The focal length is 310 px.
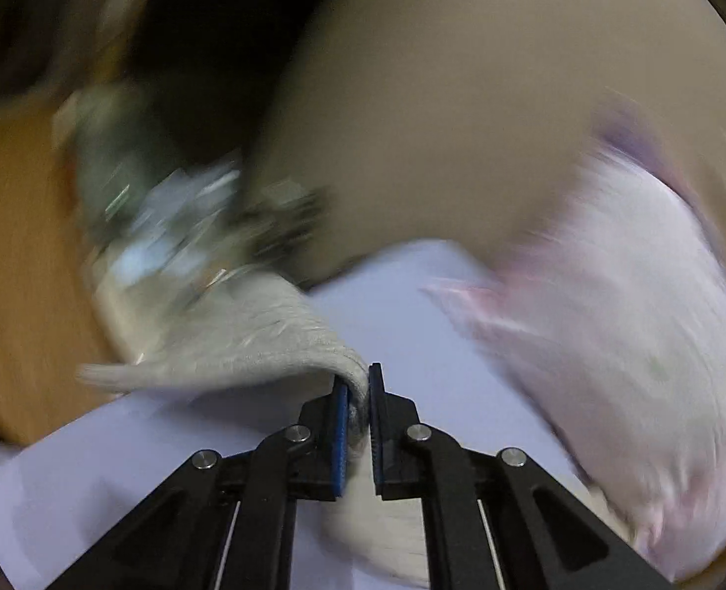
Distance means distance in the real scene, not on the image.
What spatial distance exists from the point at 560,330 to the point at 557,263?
7.3 cm

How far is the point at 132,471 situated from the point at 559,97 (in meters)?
0.599

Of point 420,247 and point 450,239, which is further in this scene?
point 450,239

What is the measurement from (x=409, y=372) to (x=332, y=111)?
51.8 centimetres

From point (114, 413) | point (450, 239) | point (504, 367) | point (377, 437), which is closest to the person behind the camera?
point (377, 437)

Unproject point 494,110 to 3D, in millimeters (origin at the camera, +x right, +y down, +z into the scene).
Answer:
(205, -288, 380)

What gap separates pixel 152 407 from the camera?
0.410 feet

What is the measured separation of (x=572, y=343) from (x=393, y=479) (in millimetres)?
300

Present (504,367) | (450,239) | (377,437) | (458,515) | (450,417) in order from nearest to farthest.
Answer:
(458,515), (377,437), (450,417), (504,367), (450,239)

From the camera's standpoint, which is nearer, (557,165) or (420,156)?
(557,165)

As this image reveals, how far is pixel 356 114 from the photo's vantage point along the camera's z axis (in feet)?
1.644

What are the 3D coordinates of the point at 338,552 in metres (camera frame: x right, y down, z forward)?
(-0.012, 0.135, 0.118)

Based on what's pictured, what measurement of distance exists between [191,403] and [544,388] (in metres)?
0.346

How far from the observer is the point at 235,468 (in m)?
0.063

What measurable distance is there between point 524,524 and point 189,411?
0.509 ft

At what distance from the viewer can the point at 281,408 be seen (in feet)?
0.527

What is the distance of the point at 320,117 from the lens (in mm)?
539

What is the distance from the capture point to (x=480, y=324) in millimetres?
335

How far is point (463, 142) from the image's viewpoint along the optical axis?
427 millimetres

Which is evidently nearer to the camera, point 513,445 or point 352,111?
point 513,445

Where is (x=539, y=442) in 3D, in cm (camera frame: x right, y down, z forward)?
(18.7, 15.5, 25.6)

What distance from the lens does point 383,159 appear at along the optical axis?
1.674 feet

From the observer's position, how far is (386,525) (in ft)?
0.449
